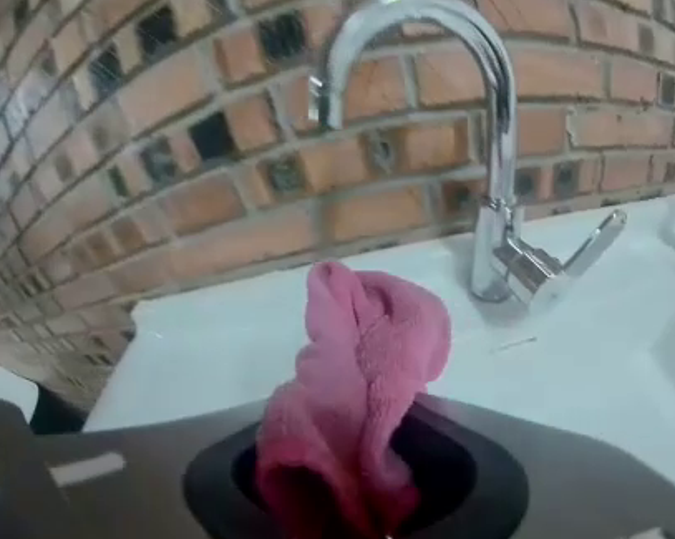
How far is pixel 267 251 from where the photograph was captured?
0.964 feet

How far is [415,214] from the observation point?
0.26 metres

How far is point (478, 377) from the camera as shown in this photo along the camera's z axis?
0.19 m

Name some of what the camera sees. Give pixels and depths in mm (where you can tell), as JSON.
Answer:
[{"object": "pink cloth", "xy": [360, 350]}, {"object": "brick wall", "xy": [163, 50]}, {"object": "chrome faucet", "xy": [493, 131], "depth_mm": 148}]

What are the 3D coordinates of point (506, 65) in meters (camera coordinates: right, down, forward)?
(0.106, -0.134, 0.114)

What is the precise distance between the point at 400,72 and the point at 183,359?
39.2cm

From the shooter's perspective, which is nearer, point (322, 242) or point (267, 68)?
point (267, 68)

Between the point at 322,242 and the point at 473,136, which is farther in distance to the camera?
the point at 322,242

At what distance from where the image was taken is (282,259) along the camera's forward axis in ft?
0.98

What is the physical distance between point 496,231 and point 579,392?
0.17 m

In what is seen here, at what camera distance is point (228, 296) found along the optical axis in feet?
1.03

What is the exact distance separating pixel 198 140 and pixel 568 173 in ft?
1.36

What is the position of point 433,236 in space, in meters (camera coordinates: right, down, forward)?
(0.111, -0.039, 0.275)

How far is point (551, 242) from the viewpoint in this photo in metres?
0.24

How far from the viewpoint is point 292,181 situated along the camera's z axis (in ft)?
0.81

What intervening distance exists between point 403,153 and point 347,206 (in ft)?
0.26

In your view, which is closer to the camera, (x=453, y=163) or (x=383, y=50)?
(x=383, y=50)

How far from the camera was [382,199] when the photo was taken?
0.25 metres
